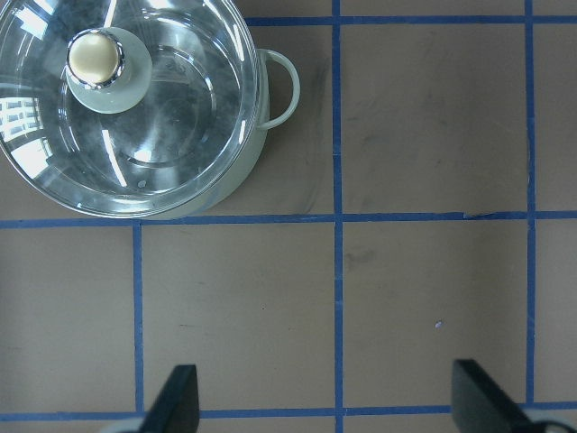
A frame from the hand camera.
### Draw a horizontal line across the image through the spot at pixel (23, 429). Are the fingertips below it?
No.

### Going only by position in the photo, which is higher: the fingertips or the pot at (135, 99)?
In the photo, the pot at (135, 99) appears higher than the fingertips.

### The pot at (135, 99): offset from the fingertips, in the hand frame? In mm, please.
137 mm to the left, 136 mm up and 189 mm forward, relative to the hand.

